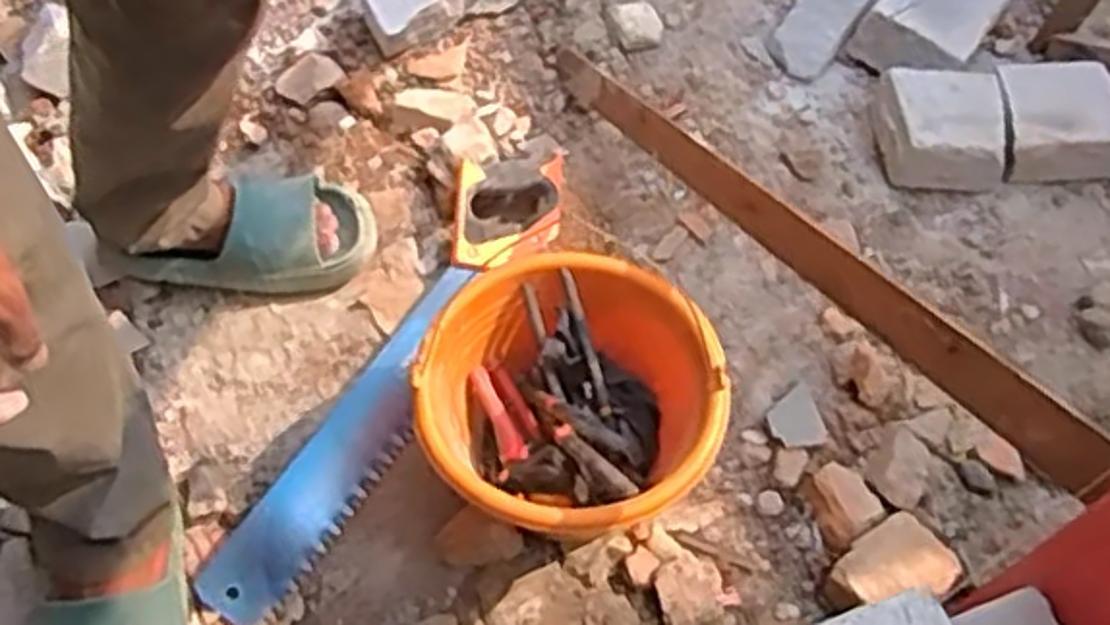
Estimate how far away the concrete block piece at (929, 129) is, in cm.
128.5
